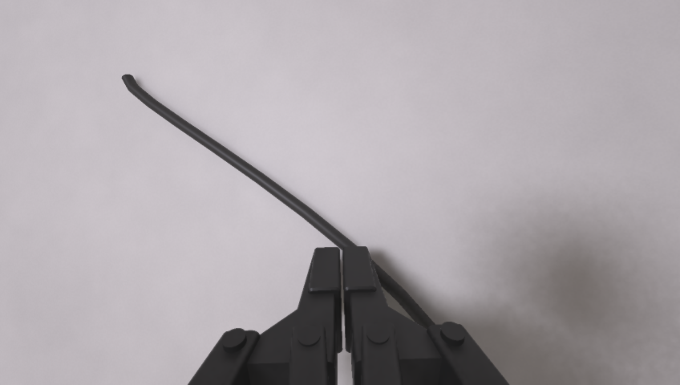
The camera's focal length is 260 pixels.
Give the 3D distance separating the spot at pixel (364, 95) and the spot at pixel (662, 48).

I'd say 9.8 cm.

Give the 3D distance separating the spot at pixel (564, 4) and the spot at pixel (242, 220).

I'd say 14.4 cm.

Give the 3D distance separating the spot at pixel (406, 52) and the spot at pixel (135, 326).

I'd say 16.3 cm.

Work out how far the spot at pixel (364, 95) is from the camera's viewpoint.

Looks like 10.2 cm.

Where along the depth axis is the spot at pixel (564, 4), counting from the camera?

I'd estimate 9.1 cm.

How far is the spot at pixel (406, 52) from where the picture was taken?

It's about 10.0 cm away.

